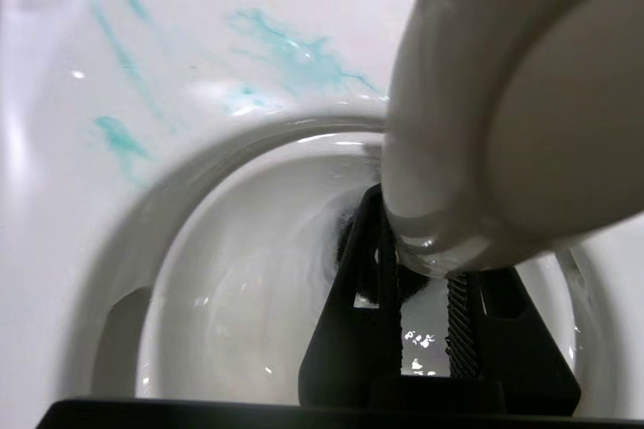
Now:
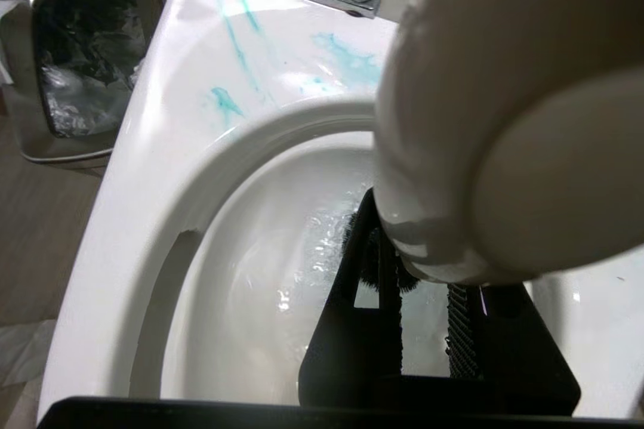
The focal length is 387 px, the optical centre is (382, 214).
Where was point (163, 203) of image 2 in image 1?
[71, 284]
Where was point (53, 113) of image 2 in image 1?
out of view
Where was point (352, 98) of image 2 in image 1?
[302, 112]
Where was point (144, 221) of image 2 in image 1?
[53, 310]
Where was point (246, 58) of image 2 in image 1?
[136, 65]
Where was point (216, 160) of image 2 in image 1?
[130, 217]
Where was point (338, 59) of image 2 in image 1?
[273, 53]
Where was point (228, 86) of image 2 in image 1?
[120, 112]
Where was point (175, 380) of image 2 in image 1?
out of view
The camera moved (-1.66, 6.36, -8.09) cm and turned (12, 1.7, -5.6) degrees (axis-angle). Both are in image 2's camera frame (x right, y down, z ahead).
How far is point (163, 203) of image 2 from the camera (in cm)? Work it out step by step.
In image 1: (71, 284)
Lens distortion: small
Without the rotation = (71, 284) rotated by (-12, -1.7, 5.6) degrees = (24, 340)
Parallax in x = 24 - 163 = -139 px
Pixels from centre = 24 - 382 = -358 px
Depth = (focal length * move right - pixels from centre * move ahead) / parallax = (387 * (-1.66) - (-358) * (-8.09)) / (-139) = (-642.42 - 2896.22) / (-139) = -3538.64 / (-139) = 25.5 cm
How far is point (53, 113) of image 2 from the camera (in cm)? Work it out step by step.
In image 1: out of view, so can't triangulate
Depth: about 40.1 cm
